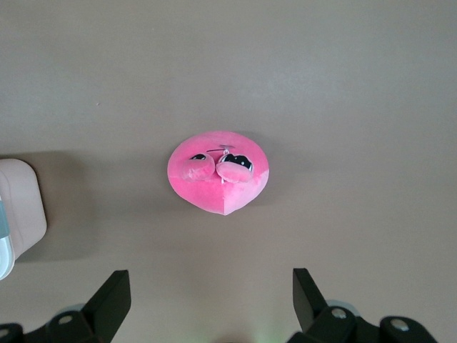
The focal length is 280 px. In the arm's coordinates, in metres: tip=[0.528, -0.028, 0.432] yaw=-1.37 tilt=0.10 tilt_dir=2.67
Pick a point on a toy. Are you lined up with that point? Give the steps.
Toy: pixel (219, 172)
Spot straight below the gripper: (231, 179)
Error right in the image ~ -0.018 m
Error up in the image ~ 0.010 m
Image right, in the arm's axes = (cos(yaw), sin(yaw)) = (cos(-1.37), sin(-1.37)) = (0.199, -0.980)
Image up, in the arm's axes = (-sin(yaw), cos(yaw)) = (0.980, 0.199)
Move = error right * image right + error up * image up = -0.018 * (0.199, -0.980) + 0.010 * (0.980, 0.199) = (0.006, 0.020) m
Goal = tip + move = (0.528, -0.028) + (0.006, 0.020) = (0.534, -0.008) m
Distance to move = sqrt(0.006**2 + 0.020**2) = 0.021 m
Lined up (within 0.02 m)? 0.021 >= 0.02, so no
